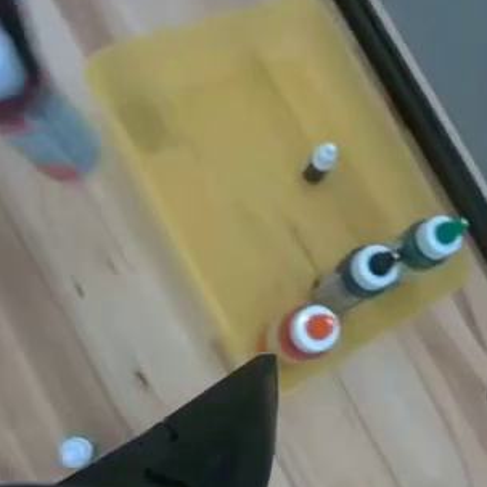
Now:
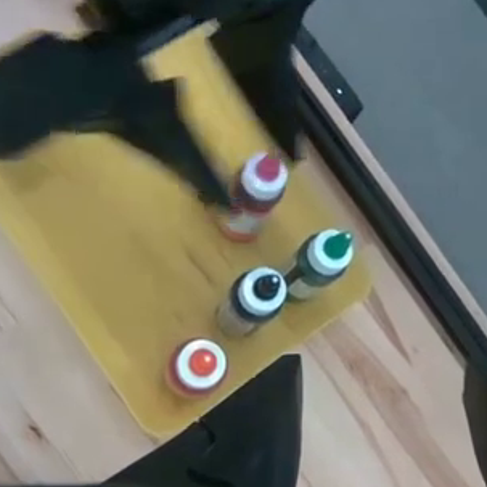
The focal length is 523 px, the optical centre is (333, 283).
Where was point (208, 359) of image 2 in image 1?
[323, 324]
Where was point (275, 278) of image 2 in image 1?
[390, 256]
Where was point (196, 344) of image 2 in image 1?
[312, 309]
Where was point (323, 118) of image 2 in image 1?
[429, 111]
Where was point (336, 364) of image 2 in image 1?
[420, 350]
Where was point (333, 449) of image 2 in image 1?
[411, 432]
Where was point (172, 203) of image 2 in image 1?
[280, 178]
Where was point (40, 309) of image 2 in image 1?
[155, 264]
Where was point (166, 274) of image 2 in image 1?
[270, 244]
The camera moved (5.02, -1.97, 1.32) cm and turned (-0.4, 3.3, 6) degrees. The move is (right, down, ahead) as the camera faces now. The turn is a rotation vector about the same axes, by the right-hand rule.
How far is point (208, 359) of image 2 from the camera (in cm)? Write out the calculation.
In image 1: (323, 324)
Lens distortion: small
Corrected for the turn = (323, 324) rotated by (0.4, -3.3, -6) degrees = (297, 323)
Shift in x = 297 - 208 = 89 px
Pixels from centre = 297 - 333 = -36 px
Depth = (focal length * move right - pixels from centre * move ahead) / shift = (523 * 5.02 - (-36) * 1.32) / 89 = (2625.46 - (-47.52)) / 89 = 2672.98 / 89 = 30.0 cm
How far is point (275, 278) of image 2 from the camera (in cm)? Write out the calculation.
In image 1: (390, 256)
Lens distortion: small
Corrected for the turn = (390, 256) rotated by (0.4, -3.3, -6) degrees = (356, 248)
Shift in x = 356 - 275 = 81 px
Pixels from centre = 356 - 333 = 23 px
Depth = (focal length * move right - pixels from centre * move ahead) / shift = (523 * 5.02 - 23 * 1.32) / 81 = (2625.46 - 30.36) / 81 = 2595.1 / 81 = 32.0 cm
